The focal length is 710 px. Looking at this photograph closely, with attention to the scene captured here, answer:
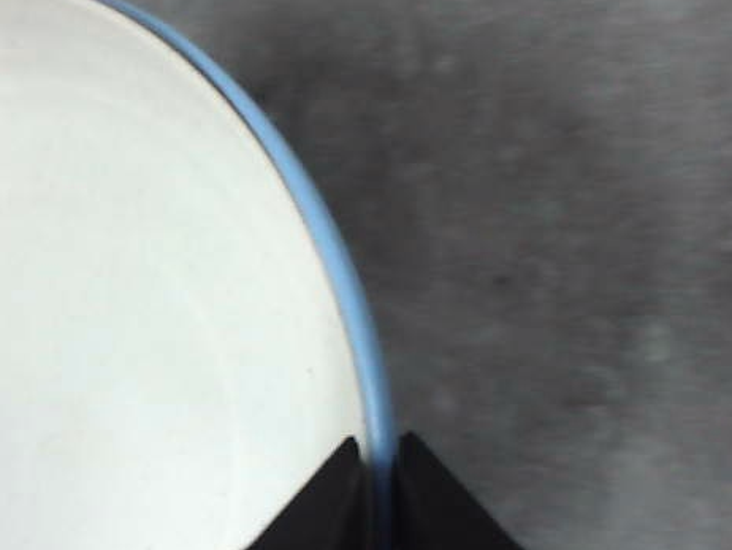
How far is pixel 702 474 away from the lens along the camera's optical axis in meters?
0.203

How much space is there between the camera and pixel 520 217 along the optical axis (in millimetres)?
235

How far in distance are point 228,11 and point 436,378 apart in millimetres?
172

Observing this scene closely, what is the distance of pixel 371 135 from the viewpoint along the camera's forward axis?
260 mm

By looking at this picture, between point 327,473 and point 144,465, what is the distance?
56 millimetres

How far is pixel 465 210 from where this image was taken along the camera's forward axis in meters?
0.242

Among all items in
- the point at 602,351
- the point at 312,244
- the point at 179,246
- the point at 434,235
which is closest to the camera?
the point at 312,244

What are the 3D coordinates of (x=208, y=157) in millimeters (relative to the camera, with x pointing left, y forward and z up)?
(28, 128, 21)

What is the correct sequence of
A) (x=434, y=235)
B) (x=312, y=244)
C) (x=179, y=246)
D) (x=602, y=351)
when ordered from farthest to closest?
(x=434, y=235) > (x=602, y=351) > (x=179, y=246) > (x=312, y=244)

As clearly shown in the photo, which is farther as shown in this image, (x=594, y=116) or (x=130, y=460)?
(x=594, y=116)

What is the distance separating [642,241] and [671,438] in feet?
0.196

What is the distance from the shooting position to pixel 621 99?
23.2 centimetres

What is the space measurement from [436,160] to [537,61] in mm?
48

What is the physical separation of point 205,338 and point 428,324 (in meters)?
0.112

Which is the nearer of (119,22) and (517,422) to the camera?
(119,22)

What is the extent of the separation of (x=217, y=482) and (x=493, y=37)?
18.3cm

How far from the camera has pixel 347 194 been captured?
10.14 inches

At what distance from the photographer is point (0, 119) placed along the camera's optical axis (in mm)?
148

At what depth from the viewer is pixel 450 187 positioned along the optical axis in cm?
24.5

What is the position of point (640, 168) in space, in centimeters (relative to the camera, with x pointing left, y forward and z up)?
(-8.7, 22.6, 3.4)

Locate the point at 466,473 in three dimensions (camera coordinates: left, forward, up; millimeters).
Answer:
(-32, 223, -62)

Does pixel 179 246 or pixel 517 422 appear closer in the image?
pixel 179 246

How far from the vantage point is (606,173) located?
0.752 feet
